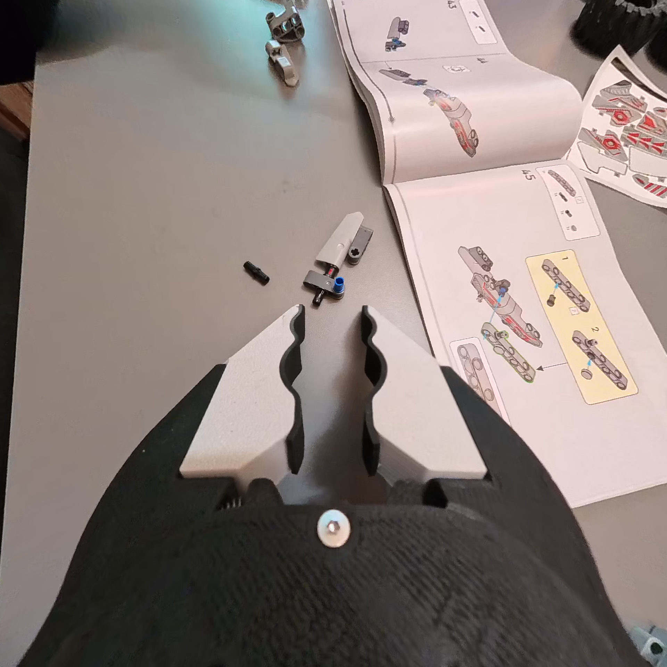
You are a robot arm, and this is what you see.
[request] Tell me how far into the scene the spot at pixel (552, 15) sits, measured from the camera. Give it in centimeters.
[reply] 23.3 centimeters.
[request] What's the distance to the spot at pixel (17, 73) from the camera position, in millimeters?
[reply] 216 millimeters.
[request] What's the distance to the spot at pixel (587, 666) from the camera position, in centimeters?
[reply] 3.7 centimeters.
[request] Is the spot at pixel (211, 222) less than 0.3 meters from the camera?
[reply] Yes.
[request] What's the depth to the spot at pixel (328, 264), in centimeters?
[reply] 16.1 centimeters.
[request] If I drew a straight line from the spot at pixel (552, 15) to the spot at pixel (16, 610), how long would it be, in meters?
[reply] 0.505 meters.
